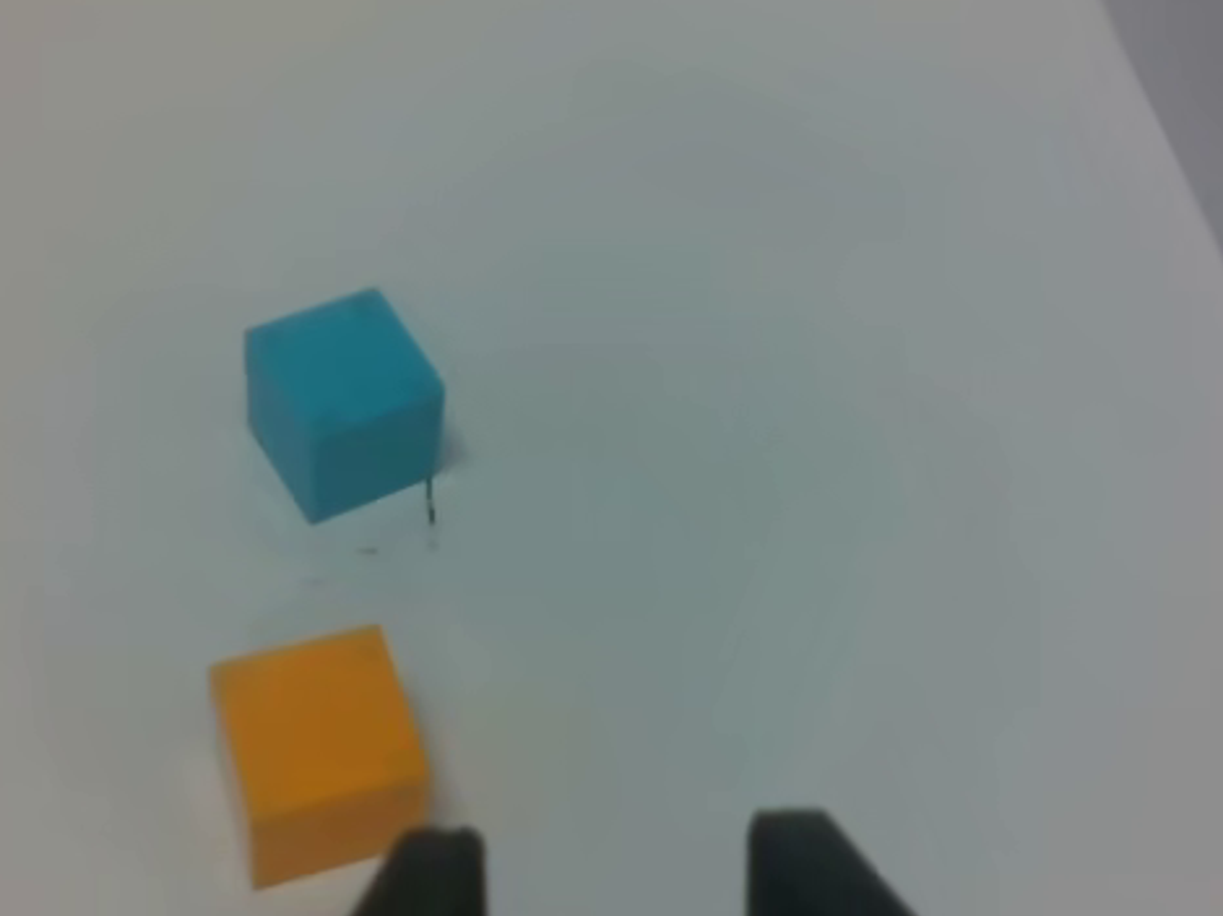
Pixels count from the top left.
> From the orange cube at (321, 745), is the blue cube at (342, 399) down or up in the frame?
up
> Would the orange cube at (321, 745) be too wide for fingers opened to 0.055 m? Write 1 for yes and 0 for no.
0
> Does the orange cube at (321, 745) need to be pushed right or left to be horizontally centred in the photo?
right
